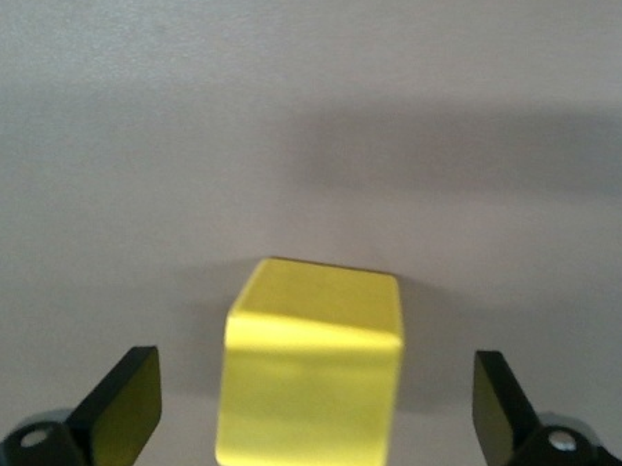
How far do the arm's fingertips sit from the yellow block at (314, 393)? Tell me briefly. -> 0.014 m in a straight line.
